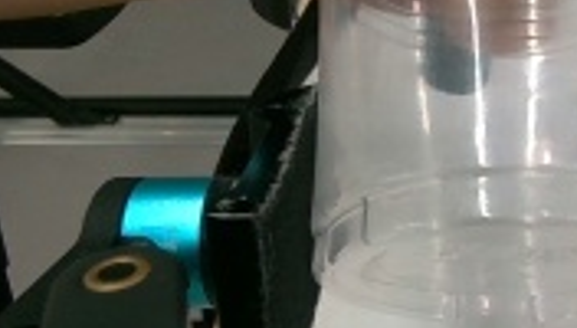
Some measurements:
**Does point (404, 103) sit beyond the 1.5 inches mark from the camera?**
yes

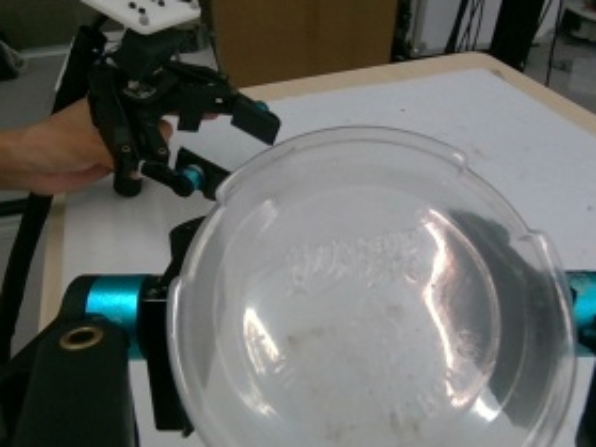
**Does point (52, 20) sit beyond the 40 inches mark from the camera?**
yes

